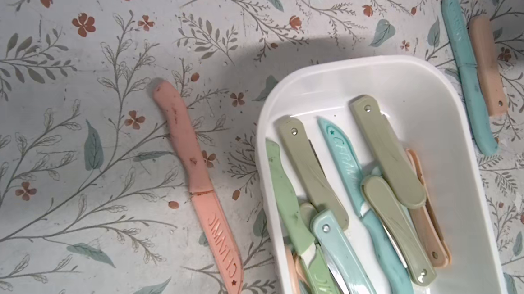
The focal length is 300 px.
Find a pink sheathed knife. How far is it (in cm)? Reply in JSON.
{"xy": [182, 134], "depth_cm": 23.5}
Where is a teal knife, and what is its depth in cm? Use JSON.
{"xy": [452, 16], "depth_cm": 31.2}
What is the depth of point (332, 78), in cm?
22.6
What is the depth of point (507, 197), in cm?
30.9
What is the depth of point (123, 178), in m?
0.230
